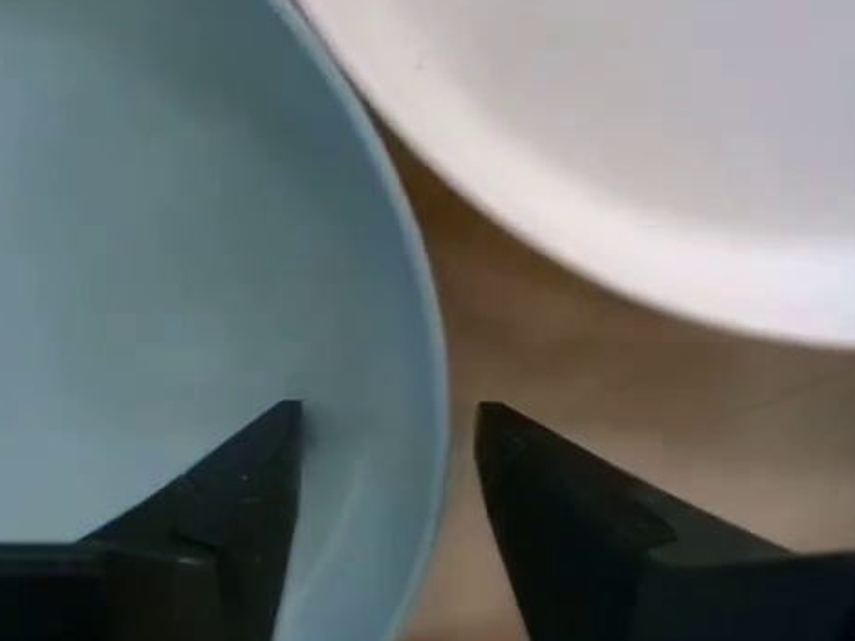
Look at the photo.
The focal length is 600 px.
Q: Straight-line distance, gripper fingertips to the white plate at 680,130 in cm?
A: about 7 centimetres
